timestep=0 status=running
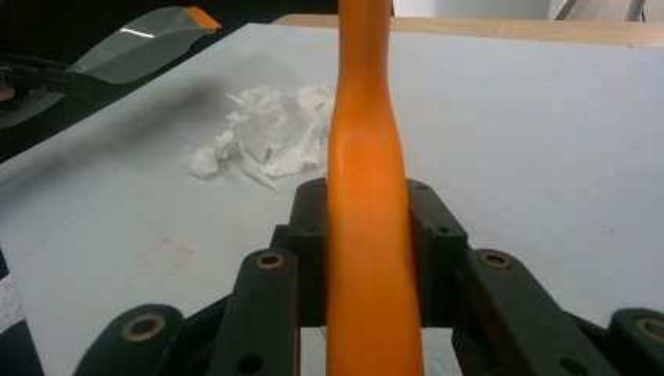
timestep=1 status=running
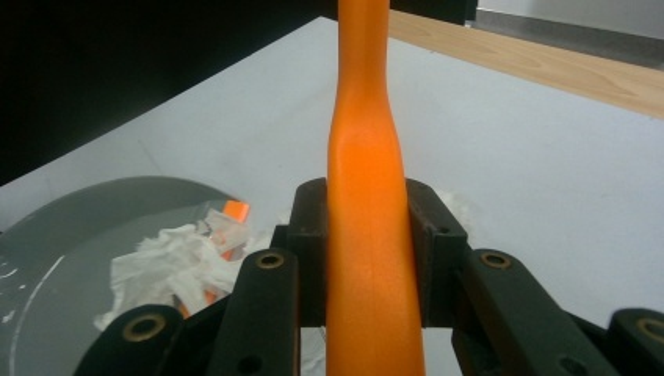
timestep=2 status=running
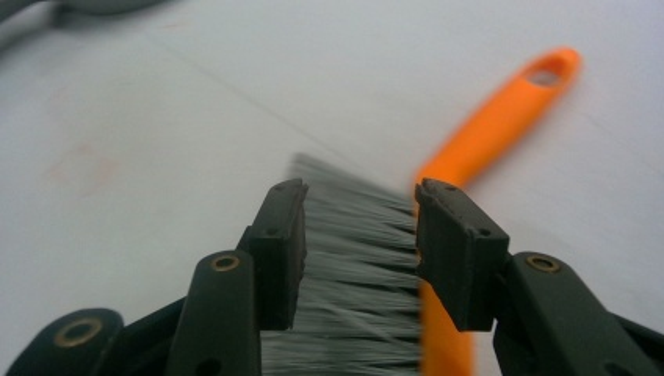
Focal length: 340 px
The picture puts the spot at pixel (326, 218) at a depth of 0.16 metres.
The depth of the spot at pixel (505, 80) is 0.19 metres.
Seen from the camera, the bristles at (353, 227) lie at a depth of 0.16 metres.
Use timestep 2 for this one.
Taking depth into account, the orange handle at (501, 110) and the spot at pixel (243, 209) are 0.14 metres apart.
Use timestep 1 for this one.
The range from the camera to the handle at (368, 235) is 0.08 metres.
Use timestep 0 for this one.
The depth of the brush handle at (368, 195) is 0.09 metres.
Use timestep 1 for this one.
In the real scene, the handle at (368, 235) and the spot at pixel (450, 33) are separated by 0.42 metres, point to point.
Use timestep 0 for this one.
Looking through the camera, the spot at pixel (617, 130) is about 0.25 metres away.
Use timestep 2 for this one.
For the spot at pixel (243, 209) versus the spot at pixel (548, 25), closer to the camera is the spot at pixel (243, 209).
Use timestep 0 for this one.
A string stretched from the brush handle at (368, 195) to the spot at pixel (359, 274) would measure 0.02 metres.
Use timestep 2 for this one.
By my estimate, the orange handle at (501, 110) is 0.17 metres from the camera.
